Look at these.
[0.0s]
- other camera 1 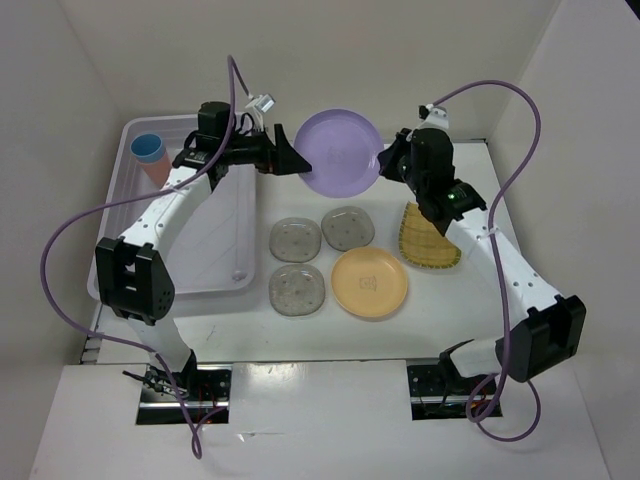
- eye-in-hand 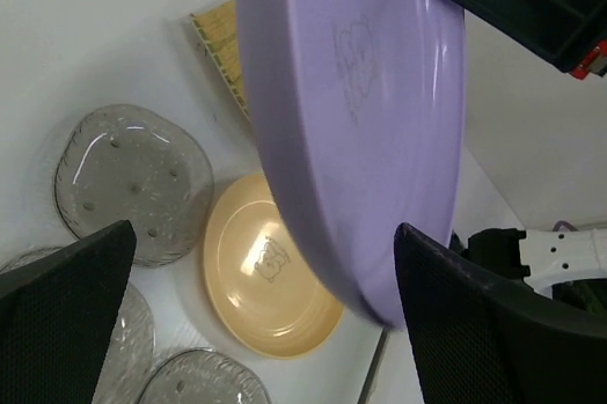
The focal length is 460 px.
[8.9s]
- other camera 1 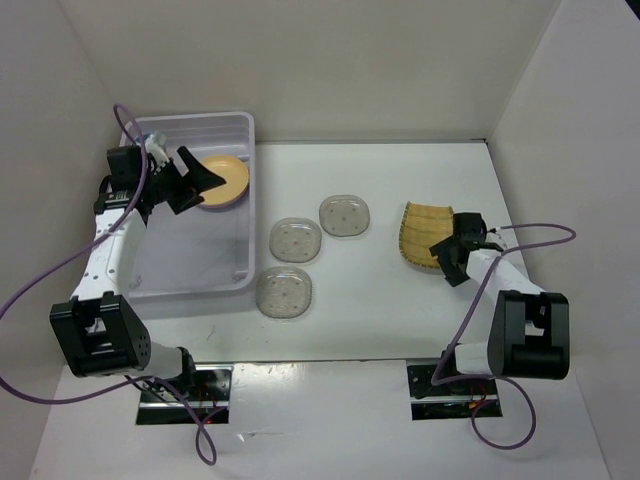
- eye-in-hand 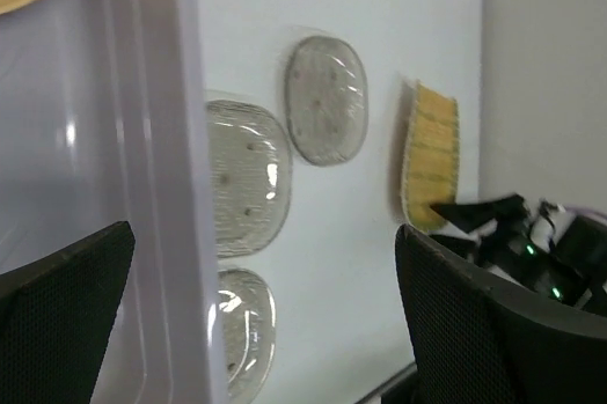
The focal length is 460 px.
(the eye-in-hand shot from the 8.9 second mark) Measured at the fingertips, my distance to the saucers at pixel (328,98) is 0.408 m.
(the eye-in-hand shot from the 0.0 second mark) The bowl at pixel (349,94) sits 0.175 m from the camera.
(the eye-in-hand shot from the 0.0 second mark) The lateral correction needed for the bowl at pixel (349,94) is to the right.
